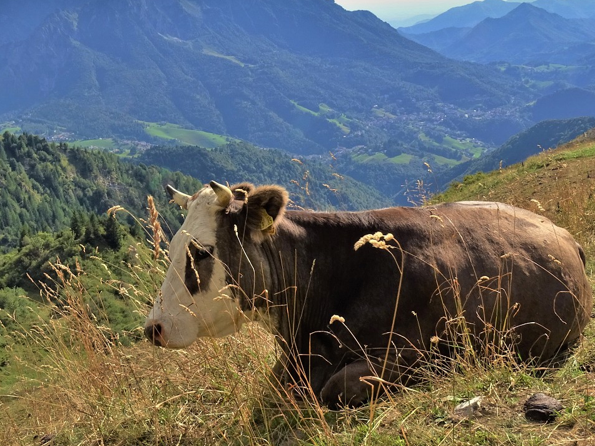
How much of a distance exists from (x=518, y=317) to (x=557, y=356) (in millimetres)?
480

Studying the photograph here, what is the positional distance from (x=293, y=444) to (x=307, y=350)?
1.19m

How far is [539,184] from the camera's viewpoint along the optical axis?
17329 millimetres

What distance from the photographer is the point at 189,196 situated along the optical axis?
541 centimetres

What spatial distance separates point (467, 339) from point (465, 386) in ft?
1.37

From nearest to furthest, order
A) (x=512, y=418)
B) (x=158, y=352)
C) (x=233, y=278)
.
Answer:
1. (x=512, y=418)
2. (x=233, y=278)
3. (x=158, y=352)

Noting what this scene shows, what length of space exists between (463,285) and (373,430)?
1924mm

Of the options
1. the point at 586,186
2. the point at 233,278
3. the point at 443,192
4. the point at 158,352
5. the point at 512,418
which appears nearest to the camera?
the point at 512,418

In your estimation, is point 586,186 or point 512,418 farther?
point 586,186

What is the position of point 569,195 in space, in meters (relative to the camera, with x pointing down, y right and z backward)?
(-0.55, 5.45, -11.91)

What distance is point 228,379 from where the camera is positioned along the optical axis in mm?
5002

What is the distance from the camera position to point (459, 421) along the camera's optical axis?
144 inches

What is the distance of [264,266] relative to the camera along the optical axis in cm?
499

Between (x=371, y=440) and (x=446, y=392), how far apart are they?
0.81 metres

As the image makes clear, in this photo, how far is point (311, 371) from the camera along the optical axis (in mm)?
4987

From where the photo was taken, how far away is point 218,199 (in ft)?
15.5

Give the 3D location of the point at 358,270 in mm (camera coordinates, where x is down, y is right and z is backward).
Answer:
(429, 538, -5195)

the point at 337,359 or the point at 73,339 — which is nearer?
the point at 337,359

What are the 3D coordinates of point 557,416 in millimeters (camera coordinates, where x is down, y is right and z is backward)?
(1171, 1562, -3587)

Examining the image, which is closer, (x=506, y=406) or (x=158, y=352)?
(x=506, y=406)

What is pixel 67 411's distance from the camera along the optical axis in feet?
18.0

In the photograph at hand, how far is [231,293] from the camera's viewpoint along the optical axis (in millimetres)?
4738

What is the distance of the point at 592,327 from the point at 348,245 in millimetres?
2454
